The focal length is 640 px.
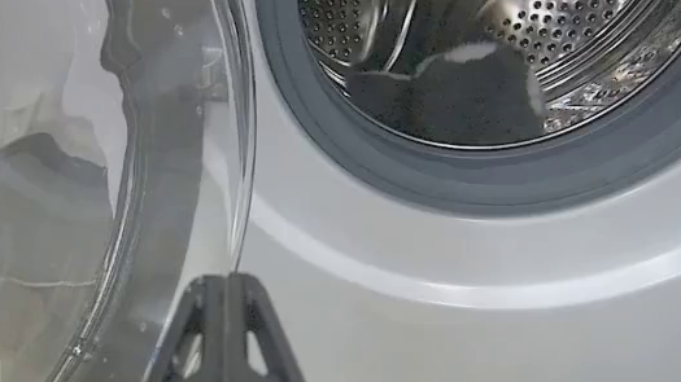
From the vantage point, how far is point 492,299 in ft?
1.802

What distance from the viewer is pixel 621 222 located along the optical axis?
0.517 meters

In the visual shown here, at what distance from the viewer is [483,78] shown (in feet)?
1.987

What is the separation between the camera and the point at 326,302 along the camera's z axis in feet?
1.829

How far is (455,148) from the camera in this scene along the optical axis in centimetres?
58.6

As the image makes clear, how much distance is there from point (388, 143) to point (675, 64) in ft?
0.680

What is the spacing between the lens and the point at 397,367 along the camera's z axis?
0.593m

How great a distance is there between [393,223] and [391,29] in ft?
1.246

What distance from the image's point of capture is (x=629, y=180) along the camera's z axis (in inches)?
19.69

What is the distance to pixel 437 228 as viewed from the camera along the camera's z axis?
0.532m

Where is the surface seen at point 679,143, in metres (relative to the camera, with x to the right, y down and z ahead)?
(0.231, -0.032, 0.484)

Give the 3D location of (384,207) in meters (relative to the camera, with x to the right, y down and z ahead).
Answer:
(0.033, 0.015, 0.527)

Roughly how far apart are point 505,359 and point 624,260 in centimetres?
12.8

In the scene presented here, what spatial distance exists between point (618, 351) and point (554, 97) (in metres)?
0.226

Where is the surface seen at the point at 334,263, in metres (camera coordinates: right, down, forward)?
(-0.007, 0.063, 0.544)

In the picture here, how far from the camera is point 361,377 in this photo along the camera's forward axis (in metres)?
0.604
